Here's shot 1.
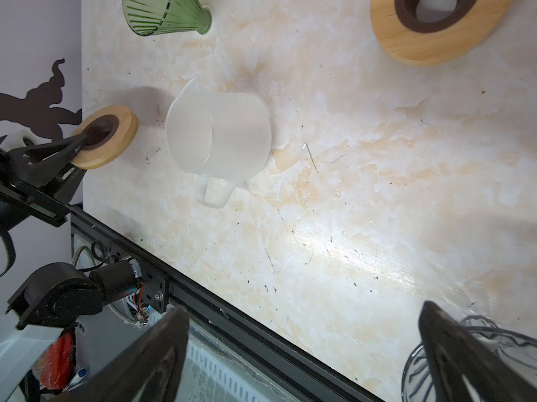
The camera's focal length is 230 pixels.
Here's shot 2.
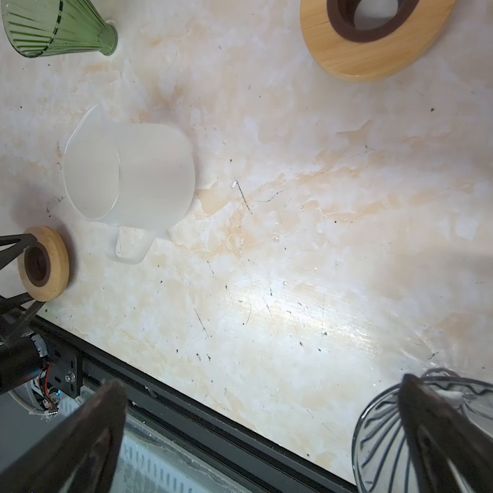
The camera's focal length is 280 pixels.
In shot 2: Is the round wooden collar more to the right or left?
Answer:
Right.
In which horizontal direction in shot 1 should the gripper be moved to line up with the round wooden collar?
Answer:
Left.
